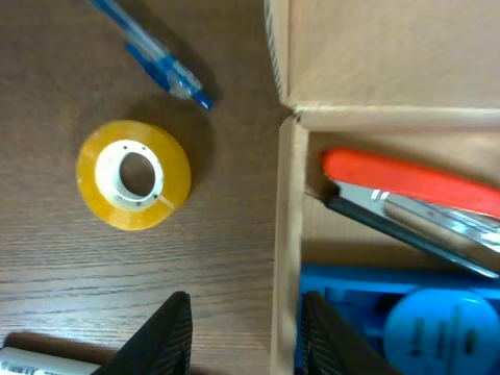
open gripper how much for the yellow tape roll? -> ~5.7cm
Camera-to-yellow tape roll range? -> ~17.1cm
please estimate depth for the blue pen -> ~17.0cm
